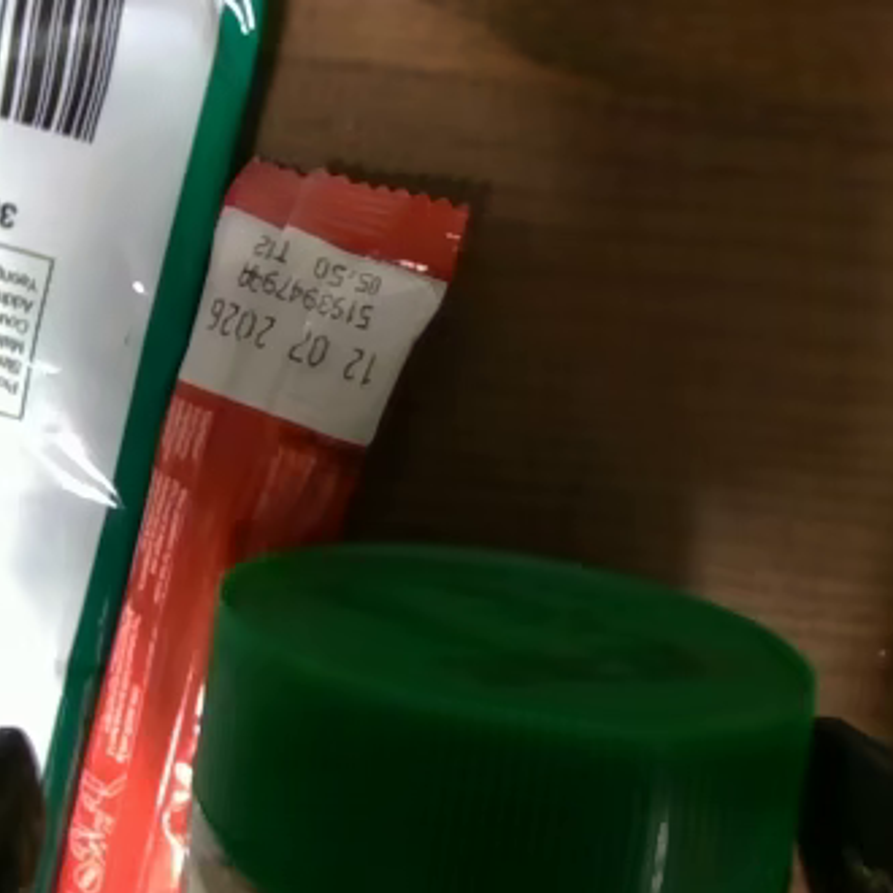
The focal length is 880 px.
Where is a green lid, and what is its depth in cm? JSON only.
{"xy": [501, 742], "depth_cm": 6.9}
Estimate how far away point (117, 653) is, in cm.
12.6
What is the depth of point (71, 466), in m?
0.12
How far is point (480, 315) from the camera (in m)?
0.13
